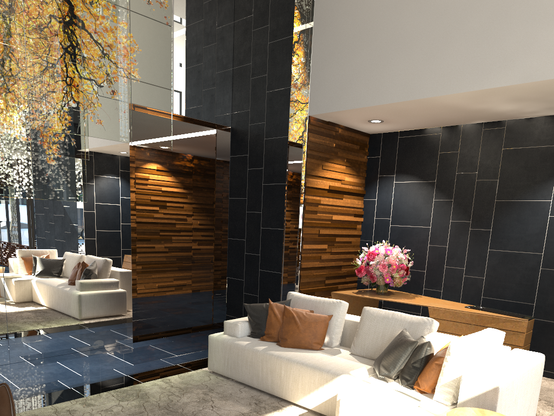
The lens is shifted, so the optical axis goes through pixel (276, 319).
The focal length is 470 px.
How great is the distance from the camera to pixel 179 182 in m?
9.31

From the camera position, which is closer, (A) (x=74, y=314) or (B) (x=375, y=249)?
(A) (x=74, y=314)

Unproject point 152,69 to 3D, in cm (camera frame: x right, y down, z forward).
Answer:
(-118, -238, 443)

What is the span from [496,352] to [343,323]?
1.46m

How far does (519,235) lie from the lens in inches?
207

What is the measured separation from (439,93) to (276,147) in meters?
2.11

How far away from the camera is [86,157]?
16.5 feet

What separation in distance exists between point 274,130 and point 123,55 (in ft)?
6.98

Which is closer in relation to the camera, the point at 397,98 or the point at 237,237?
the point at 397,98

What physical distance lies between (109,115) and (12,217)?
1.44m

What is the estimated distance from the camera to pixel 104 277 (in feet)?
17.8

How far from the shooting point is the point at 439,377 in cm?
315

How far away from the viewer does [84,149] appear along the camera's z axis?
410 centimetres

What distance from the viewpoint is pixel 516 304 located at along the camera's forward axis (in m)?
5.35

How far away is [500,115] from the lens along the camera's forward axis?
197 inches

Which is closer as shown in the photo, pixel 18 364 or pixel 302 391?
pixel 302 391

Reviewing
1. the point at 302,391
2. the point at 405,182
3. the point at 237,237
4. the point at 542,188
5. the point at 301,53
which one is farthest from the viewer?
the point at 237,237

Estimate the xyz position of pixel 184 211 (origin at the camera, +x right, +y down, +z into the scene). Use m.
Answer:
(-1.88, -2.21, 9.49)

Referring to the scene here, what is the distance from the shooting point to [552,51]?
374 cm

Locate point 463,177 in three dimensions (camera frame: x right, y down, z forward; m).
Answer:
(2.23, -1.70, 5.59)

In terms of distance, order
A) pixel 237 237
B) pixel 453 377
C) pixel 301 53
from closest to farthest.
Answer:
pixel 453 377 → pixel 301 53 → pixel 237 237

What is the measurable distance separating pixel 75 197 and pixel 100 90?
964mm

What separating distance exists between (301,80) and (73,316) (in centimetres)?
378
